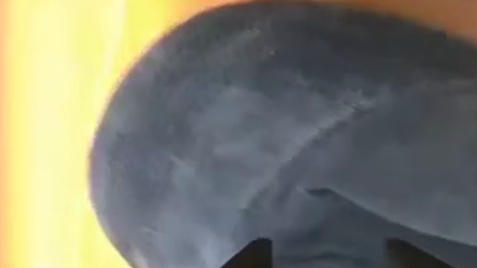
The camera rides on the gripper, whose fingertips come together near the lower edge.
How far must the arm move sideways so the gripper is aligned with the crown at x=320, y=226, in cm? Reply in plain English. Best guess: 0.2 cm left.
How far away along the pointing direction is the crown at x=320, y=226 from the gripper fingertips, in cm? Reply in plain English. 1.0 cm from the fingertips.
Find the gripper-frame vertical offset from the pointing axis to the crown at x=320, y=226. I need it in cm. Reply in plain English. Move 0.5 cm up.
